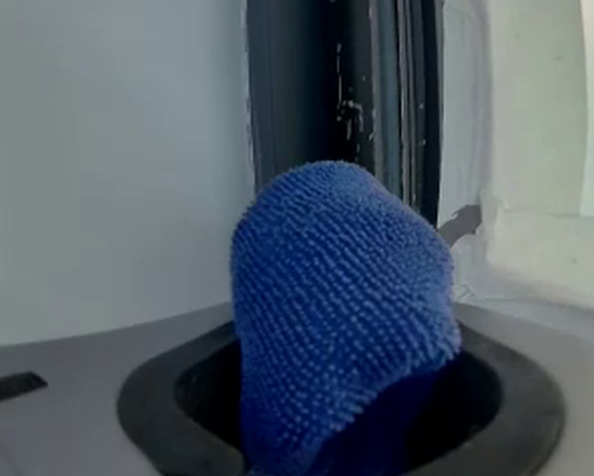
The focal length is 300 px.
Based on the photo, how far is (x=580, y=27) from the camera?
0.264 ft

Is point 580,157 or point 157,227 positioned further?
point 157,227

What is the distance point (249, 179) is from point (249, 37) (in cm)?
8.4

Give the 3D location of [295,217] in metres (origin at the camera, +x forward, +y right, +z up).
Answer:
(0.078, 0.000, 0.005)

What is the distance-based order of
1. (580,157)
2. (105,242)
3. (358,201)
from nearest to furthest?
(358,201) → (580,157) → (105,242)

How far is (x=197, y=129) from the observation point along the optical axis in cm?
15.9

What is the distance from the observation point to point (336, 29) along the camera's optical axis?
0.12 metres

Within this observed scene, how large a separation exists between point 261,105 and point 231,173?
46 millimetres

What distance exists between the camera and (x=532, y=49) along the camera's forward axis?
105mm

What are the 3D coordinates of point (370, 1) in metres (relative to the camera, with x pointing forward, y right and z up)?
(0.097, 0.029, 0.097)

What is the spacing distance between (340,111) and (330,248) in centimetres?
8.8

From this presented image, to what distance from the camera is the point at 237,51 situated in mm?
150

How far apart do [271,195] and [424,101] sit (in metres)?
0.09

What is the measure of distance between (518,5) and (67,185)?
0.26 metres

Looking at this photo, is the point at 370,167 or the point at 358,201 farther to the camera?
the point at 370,167

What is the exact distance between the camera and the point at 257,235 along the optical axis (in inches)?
3.18

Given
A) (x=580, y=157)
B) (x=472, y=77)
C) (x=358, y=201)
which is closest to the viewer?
(x=358, y=201)

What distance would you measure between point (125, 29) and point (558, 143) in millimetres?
234

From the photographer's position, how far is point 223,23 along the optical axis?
141 millimetres

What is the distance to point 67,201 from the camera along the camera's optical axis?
144 millimetres

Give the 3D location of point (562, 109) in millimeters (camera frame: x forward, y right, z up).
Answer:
(105, 131, 54)

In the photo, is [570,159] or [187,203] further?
[187,203]

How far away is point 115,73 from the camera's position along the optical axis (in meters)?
0.13
